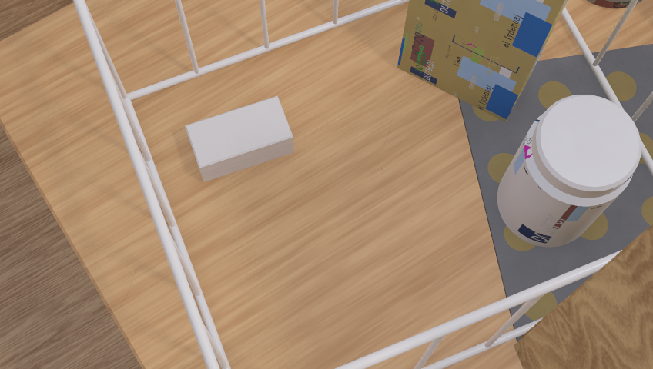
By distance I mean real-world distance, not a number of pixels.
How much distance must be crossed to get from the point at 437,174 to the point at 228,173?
14.1 cm

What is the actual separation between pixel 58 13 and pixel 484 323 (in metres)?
0.370

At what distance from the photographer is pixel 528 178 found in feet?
1.716

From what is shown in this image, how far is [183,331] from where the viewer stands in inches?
22.70

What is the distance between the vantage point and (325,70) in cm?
64.1

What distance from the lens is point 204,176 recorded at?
59.8cm

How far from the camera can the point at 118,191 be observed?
23.95 inches

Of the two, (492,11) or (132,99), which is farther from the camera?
(132,99)

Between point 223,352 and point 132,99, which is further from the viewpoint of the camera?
point 132,99

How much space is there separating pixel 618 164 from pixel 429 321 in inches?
6.29

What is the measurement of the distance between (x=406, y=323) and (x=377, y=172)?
0.104m

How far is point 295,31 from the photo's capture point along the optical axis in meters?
0.651

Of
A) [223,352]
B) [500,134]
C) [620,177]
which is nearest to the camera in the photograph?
[620,177]

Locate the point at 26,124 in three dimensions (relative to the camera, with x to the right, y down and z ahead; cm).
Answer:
(-20.6, -4.1, 62.4)

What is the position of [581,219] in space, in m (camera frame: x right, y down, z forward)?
(0.151, 0.021, 0.535)

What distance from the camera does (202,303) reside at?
0.574m

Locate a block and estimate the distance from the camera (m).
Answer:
(240,138), 0.589 m

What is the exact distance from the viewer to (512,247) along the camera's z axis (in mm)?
595
